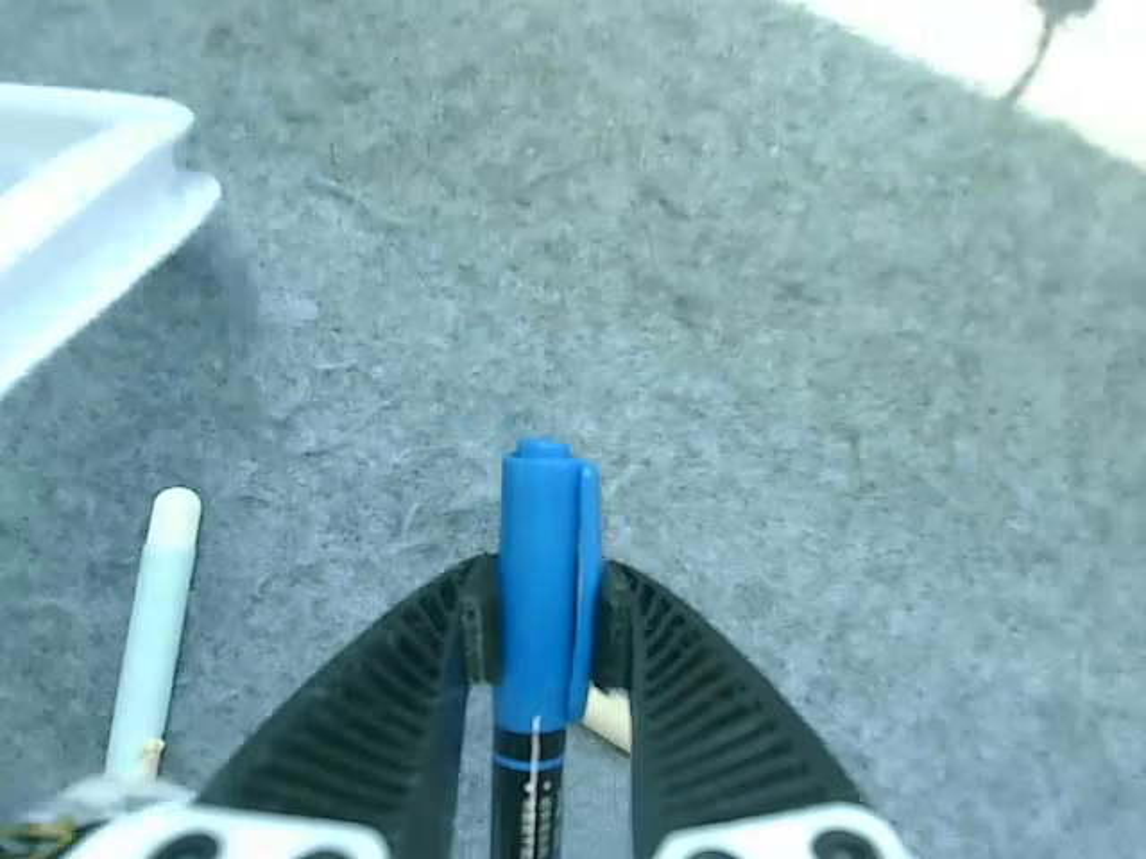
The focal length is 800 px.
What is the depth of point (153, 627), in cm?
20.6
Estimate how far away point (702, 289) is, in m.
0.21
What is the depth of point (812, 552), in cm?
21.2
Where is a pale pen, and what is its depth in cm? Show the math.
Pixel: (154, 616)
Edge pixels: (129, 779), (180, 486)
Size in the image = √((180 − 129)² + (779 − 486)²) = 297 px
True size ≈ 7.5 cm
Distance from the camera = focal length × true size / size in the image = 800 × 7.5 / 297 = 20.2 cm
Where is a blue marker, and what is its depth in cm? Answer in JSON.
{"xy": [545, 555], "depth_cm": 11.8}
